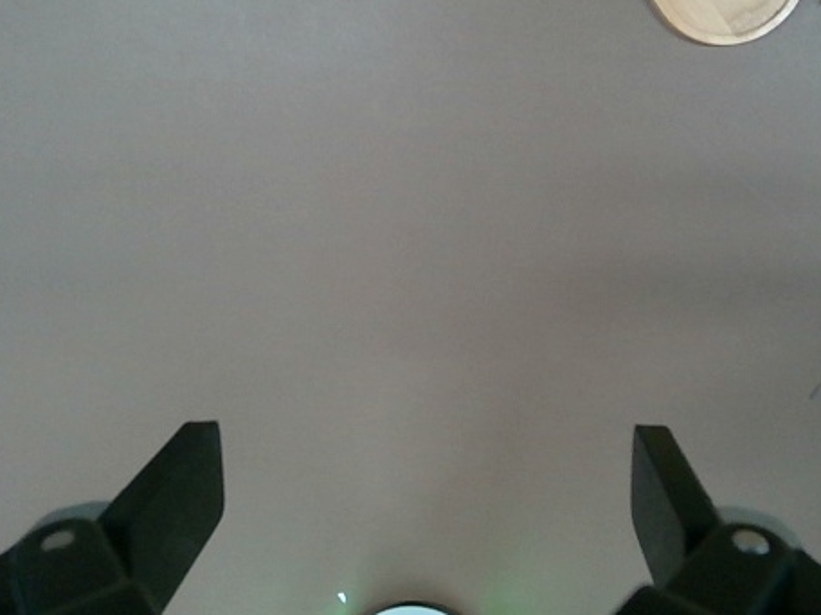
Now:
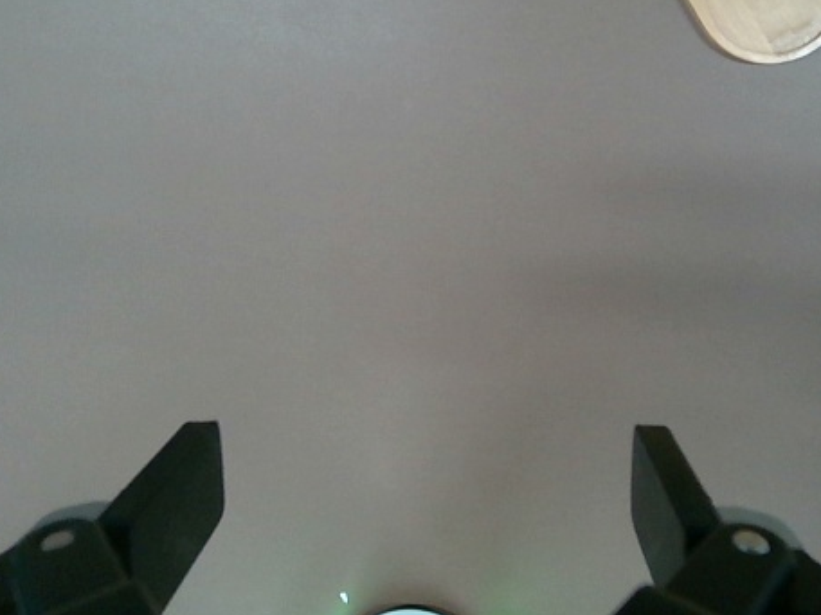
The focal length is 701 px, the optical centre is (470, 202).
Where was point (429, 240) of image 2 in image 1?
[404, 237]
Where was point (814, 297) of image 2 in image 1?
[790, 274]
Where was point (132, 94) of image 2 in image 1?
[106, 110]
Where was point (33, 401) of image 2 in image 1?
[26, 418]
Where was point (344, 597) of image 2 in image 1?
[343, 597]
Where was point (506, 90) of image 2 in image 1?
[471, 86]
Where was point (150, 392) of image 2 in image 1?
[140, 403]
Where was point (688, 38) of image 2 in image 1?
[647, 24]
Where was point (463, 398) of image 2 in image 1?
[448, 393]
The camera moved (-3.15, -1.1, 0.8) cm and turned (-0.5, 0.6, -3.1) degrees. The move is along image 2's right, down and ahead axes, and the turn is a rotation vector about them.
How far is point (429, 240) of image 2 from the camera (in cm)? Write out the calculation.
Match in image 1: (404, 237)
Lens distortion: small
Without the rotation = (404, 237) rotated by (0.5, -0.6, 3.1) degrees = (395, 227)
Parallax in x = 395 - 429 = -34 px
Pixels from centre = 395 - 470 = -75 px
Depth = (focal length * move right - pixels from centre * move ahead) / parallax = (701 * (-3.15) - (-75) * 0.8) / (-34) = (-2208.15 - (-60)) / (-34) = -2148.15 / (-34) = 63.2 cm
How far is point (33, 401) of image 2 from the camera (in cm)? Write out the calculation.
Match in image 1: (26, 418)
Lens distortion: small
Without the rotation = (26, 418) rotated by (0.5, -0.6, 3.1) degrees = (6, 388)
Parallax in x = 6 - 33 = -27 px
Pixels from centre = 6 - 470 = -464 px
Depth = (focal length * move right - pixels from centre * move ahead) / parallax = (701 * (-3.15) - (-464) * 0.8) / (-27) = (-2208.15 - (-371.2)) / (-27) = -1836.95 / (-27) = 68.0 cm
